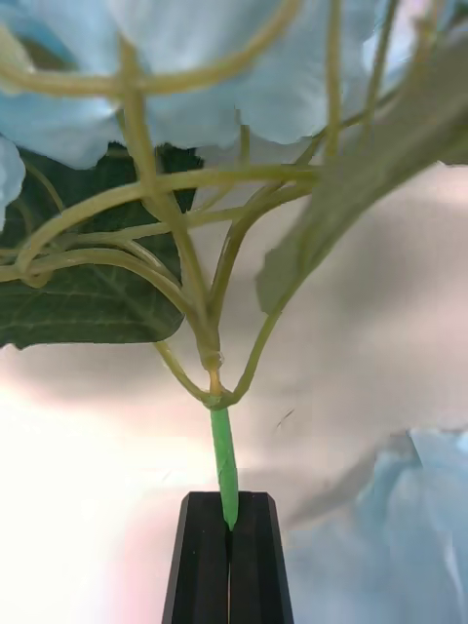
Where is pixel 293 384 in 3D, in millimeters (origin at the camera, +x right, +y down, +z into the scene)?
(23, 27, 143)

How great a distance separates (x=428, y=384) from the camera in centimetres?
14.1

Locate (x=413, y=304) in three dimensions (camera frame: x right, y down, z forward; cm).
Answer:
(6.6, -0.3, 13.7)

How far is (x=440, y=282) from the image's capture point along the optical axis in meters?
0.136

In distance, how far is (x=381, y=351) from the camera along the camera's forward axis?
0.140 m

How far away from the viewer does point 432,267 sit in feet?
0.444

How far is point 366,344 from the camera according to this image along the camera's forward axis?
140 mm

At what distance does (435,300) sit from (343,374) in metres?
0.042

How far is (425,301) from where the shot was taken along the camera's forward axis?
0.137 metres

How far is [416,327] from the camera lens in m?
0.138

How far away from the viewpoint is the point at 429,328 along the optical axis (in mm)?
138

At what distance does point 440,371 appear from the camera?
0.461 ft

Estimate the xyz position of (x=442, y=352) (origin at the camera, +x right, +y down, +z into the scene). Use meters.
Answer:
(0.077, 0.015, 0.139)
